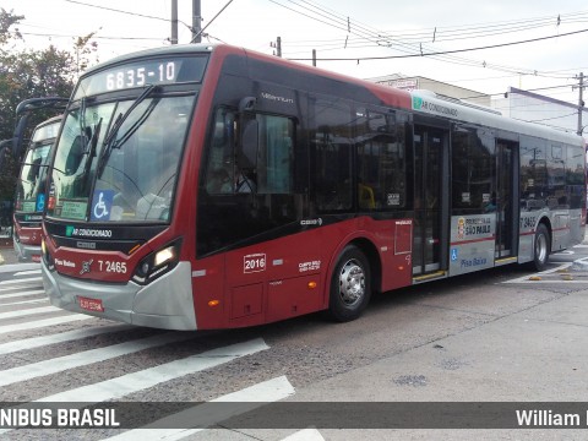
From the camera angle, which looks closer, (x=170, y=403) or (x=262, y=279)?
(x=170, y=403)

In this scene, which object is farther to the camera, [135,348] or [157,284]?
[135,348]

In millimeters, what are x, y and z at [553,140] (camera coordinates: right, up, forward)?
(6111, 1894, 13186)

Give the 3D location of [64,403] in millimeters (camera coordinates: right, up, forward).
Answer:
(-1987, -1589, 5084)

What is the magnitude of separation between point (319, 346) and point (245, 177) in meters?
2.19

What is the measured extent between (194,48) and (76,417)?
3808 millimetres

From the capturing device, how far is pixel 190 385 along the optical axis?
218 inches

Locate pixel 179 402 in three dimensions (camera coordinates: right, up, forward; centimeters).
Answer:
(-100, -160, 510)

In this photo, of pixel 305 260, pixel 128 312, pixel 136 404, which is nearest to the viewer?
pixel 136 404

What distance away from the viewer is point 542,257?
13117mm

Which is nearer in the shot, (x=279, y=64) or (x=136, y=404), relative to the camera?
(x=136, y=404)

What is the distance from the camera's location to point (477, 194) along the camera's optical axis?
34.3 feet

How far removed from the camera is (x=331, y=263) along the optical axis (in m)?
7.43

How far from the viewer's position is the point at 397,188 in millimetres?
8621

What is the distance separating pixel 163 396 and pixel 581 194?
13.2m

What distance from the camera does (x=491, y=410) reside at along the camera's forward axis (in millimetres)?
4769

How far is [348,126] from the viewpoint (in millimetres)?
7791

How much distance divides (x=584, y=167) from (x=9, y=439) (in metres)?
14.7

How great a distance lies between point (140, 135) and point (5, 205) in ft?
63.6

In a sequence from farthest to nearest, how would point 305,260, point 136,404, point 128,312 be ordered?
point 305,260, point 128,312, point 136,404

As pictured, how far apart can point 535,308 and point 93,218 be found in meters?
6.82

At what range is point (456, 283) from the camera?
11.5m

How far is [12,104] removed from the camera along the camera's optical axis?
2089 cm
